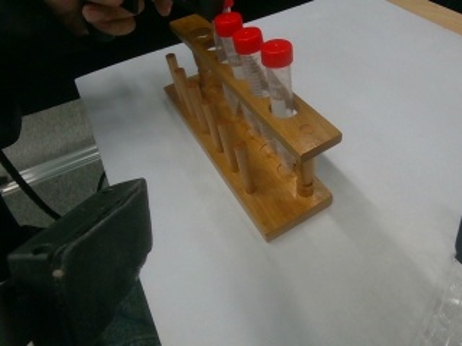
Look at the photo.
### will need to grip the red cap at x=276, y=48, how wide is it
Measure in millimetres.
Somewhere near 19 mm.

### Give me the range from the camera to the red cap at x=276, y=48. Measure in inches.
Estimated at 7.8 in.

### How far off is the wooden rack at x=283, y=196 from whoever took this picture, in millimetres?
I'd estimate 267 mm.

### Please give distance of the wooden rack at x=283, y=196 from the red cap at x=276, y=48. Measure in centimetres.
Somewhere around 12.1 cm.

